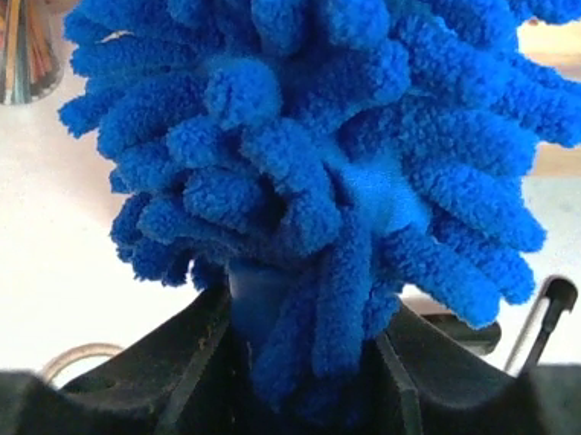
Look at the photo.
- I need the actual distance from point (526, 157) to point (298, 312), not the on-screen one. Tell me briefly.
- It comes to 4.2 cm.
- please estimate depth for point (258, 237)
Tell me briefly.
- The depth is 9.6 cm.
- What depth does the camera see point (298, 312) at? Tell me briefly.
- Point (298, 312) sits about 9.7 cm away.
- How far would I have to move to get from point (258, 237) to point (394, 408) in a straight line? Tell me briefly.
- 3.4 cm or so.
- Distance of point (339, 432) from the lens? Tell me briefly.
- Close to 10.3 cm.
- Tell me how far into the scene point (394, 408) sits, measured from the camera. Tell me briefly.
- Maybe 7.7 cm.
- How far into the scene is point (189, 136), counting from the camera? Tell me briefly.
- Approximately 8.8 cm.
